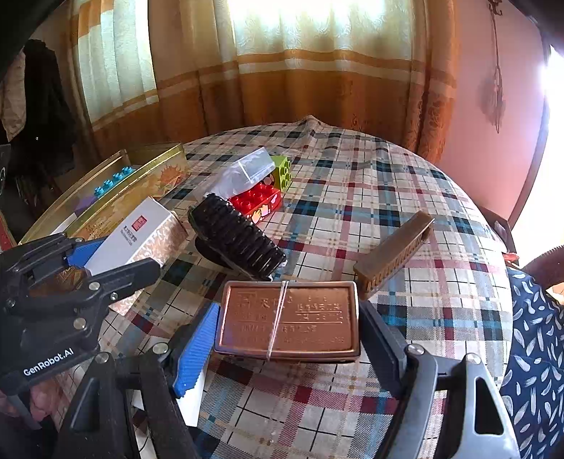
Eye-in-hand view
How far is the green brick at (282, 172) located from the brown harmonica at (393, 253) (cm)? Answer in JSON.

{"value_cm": 14.4}

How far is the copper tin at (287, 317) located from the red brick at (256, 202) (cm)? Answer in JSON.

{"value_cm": 11.9}

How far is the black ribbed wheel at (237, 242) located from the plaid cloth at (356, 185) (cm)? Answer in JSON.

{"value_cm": 16.4}

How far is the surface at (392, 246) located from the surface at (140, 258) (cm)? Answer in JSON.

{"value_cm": 16.4}

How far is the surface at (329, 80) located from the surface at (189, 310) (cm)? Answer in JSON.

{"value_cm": 63.2}

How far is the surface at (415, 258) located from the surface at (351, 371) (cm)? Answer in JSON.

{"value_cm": 10.2}

